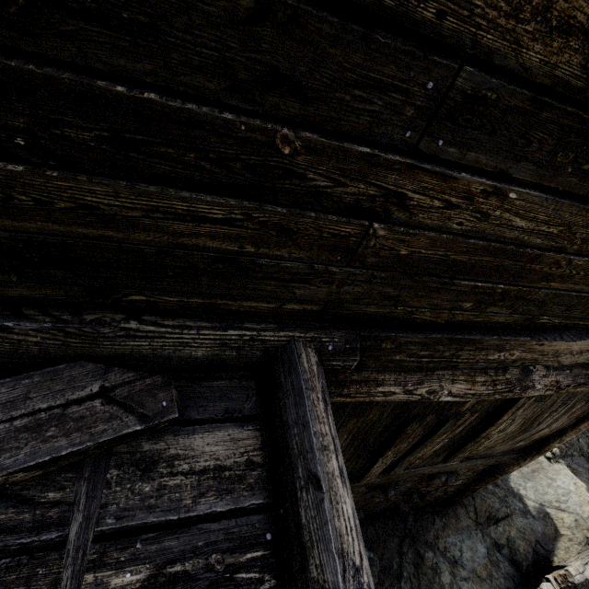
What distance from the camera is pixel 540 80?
0.98 metres

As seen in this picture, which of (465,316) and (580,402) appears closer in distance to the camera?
(465,316)

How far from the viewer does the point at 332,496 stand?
138cm

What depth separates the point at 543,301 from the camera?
216cm

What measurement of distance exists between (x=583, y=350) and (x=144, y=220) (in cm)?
372

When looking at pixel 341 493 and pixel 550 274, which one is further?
pixel 550 274

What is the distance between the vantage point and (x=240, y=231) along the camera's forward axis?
127 cm

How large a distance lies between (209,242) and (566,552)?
1075 centimetres

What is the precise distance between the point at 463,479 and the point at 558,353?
4403 mm

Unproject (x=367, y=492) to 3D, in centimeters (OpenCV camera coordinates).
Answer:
(123, 333, 494)

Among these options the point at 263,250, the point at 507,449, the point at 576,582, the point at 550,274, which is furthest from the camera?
the point at 576,582

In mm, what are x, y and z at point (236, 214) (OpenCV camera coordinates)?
(-240, -326, 1207)

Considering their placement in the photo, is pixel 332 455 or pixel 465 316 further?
pixel 465 316

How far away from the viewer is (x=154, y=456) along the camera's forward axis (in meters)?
1.43

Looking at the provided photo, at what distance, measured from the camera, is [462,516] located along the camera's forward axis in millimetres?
6770

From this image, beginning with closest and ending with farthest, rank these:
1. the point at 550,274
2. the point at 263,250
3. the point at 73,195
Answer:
1. the point at 73,195
2. the point at 263,250
3. the point at 550,274

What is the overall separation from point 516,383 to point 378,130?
280cm

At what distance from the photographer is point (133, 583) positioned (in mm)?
1169

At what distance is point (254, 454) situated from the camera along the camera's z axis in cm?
157

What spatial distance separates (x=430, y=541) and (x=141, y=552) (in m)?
7.48

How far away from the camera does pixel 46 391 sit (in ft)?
4.19

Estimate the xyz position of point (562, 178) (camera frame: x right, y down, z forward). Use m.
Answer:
(1.19, -0.52, 1.31)

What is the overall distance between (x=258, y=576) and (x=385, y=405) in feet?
6.12
